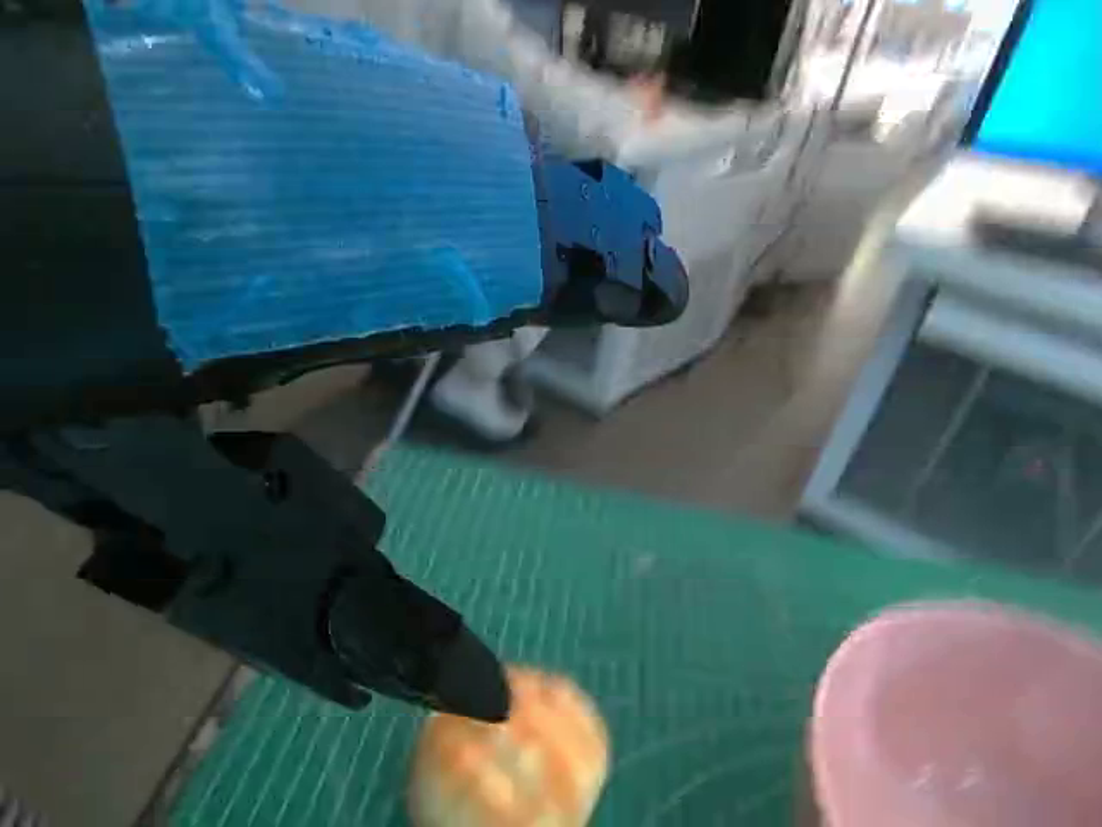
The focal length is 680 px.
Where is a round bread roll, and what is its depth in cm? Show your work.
Location: (510, 760)
Endpoints: (417, 746), (608, 746)
Size in pixels = 608 - 417 = 191 px
True size ~ 6.8 cm
Distance from the camera = focal length * true size / size in pixels = 680 * 6.8 / 191 = 24.2 cm
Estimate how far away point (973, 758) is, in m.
0.275
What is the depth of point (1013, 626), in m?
0.264
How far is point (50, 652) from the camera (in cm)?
92.3
